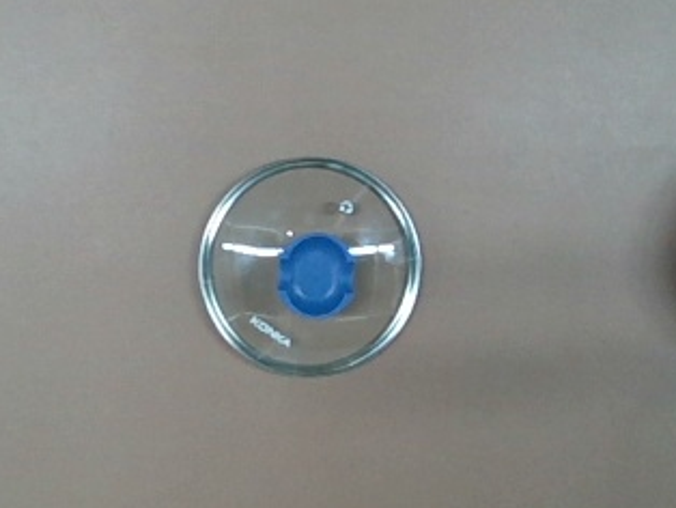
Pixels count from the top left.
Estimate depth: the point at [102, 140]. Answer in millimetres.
I'd estimate 623 mm.
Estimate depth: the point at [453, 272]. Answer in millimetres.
I'd estimate 672 mm.
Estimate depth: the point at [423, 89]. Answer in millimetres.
I'd estimate 657 mm.
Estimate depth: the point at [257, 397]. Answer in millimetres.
I'd estimate 655 mm.
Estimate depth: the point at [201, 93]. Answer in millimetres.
I'd estimate 631 mm.
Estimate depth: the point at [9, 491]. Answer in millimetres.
I'd estimate 631 mm.
